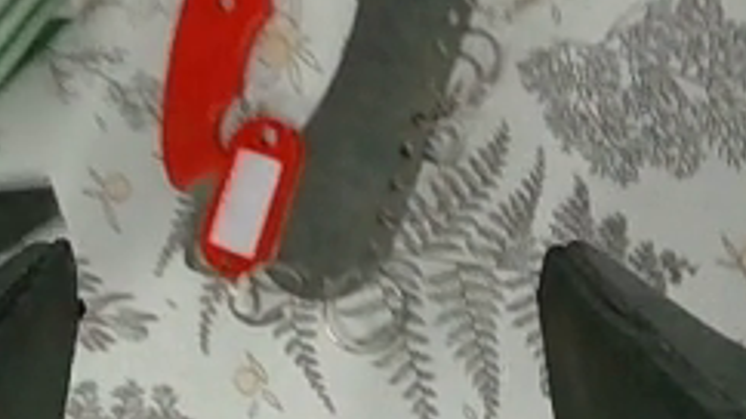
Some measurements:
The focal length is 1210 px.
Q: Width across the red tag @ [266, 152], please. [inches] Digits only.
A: 1
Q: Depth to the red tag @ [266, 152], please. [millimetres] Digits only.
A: 361
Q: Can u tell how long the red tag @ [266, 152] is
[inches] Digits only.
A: 2
